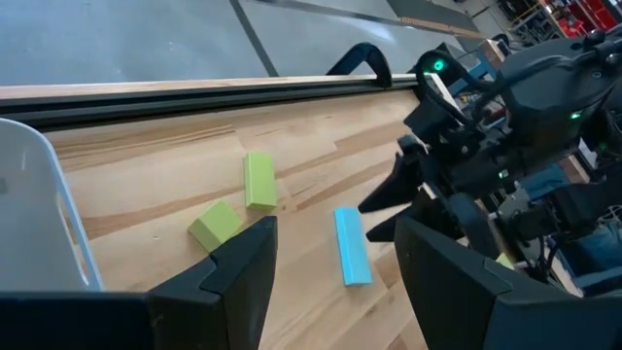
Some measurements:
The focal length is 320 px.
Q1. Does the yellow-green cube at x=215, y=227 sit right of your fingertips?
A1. nope

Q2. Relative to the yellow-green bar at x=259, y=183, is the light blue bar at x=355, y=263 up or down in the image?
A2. down

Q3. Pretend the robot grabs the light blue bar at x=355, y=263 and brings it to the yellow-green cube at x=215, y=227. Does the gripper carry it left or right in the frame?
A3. left

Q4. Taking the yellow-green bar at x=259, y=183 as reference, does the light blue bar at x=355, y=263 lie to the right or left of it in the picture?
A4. right

